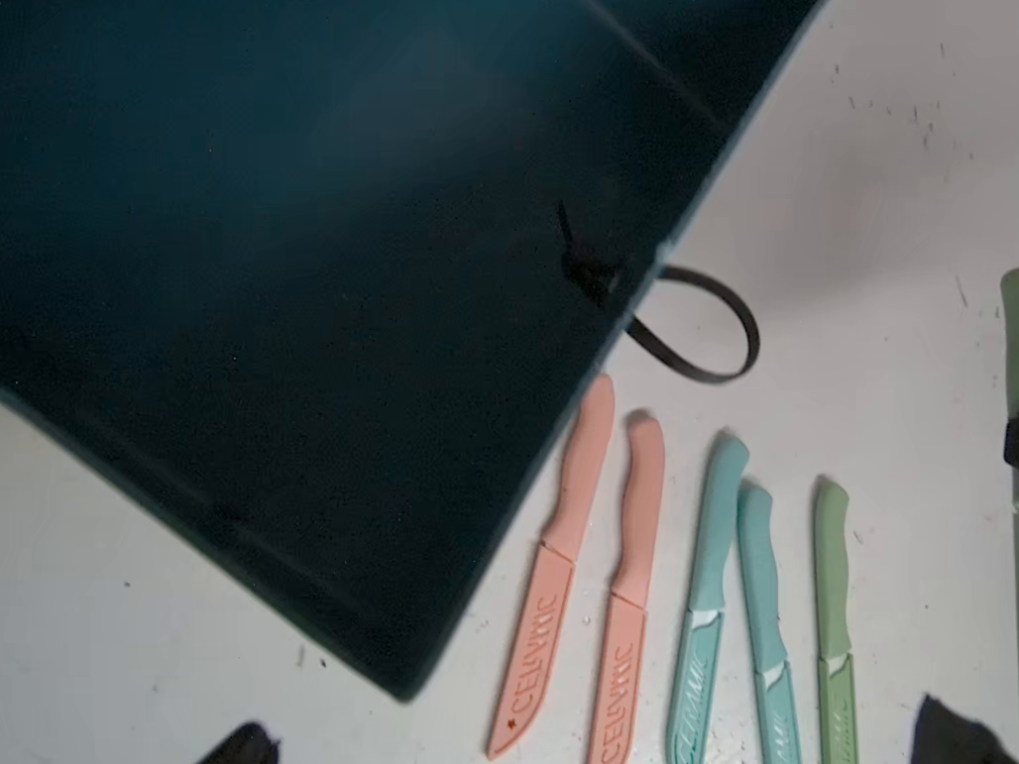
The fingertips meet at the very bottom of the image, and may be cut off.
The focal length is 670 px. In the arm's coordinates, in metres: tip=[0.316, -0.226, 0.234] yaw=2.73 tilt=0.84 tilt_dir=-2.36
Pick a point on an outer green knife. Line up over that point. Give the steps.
Outer green knife: at (831, 498)
Where the gripper would land: (410, 638)
Offset right in the picture ≈ 0.230 m
Offset up in the picture ≈ 0.063 m
Picture right, in the arm's axes = (cos(yaw), sin(yaw)) = (cos(2.73), sin(2.73)) = (-0.916, 0.400)
Picture up, in the arm's axes = (-sin(yaw), cos(yaw)) = (-0.400, -0.916)
Move = offset right × picture right + offset up × picture up = 0.230 × (-0.916, 0.400) + 0.063 × (-0.400, -0.916) = (-0.236, 0.034) m
Target = tip + move = (0.316, -0.226) + (-0.236, 0.034) = (0.080, -0.192) m
Length of the move = √((-0.236)² + 0.034²) = 0.238 m
Already lined up (within 0.02 m)? 0.238 ≥ 0.02, so no
